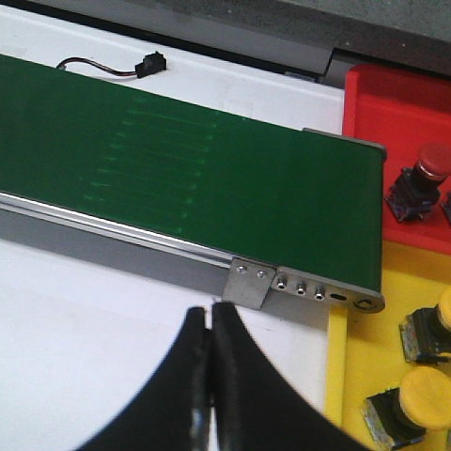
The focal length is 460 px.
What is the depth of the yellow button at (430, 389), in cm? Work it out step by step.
Actual span ≈ 3.7 cm
Opposite edges: (430, 367), (430, 428)
Span in the image = 428 - 367 = 61 px
Distance from the camera = focal length * actual span / span in the image = 460 * 3.7 / 61 = 27.9 cm
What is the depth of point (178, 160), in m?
0.39
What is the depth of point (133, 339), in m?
0.37
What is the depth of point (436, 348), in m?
0.35
